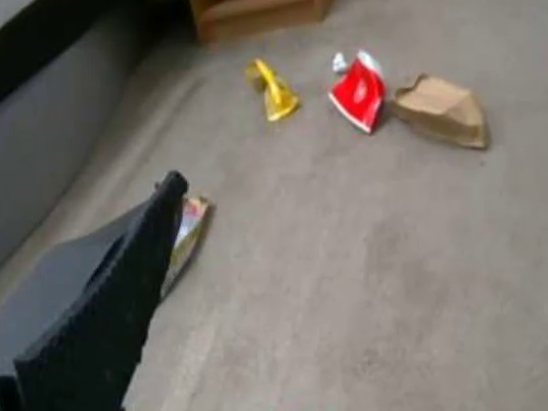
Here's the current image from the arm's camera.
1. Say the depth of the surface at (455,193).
Around 74.0 centimeters
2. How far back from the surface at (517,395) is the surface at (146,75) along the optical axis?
Around 102.1 centimeters
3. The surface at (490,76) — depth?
Around 93.9 centimeters
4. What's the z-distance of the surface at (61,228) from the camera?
Around 105.1 centimeters
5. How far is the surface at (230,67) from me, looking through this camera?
Around 136.4 centimeters
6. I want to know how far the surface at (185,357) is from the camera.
Around 69.5 centimeters
